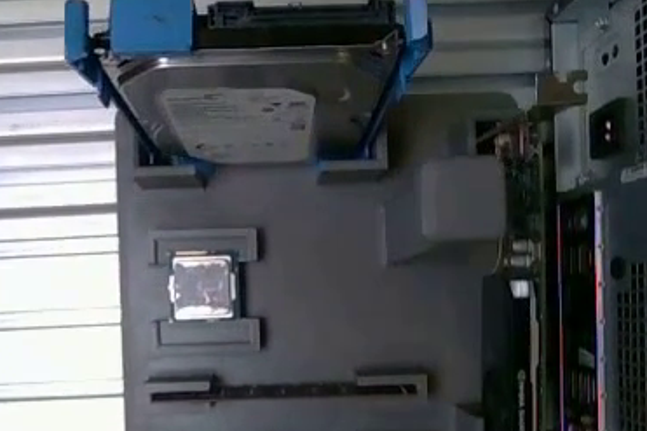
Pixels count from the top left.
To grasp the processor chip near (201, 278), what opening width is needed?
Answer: about 1.3 in
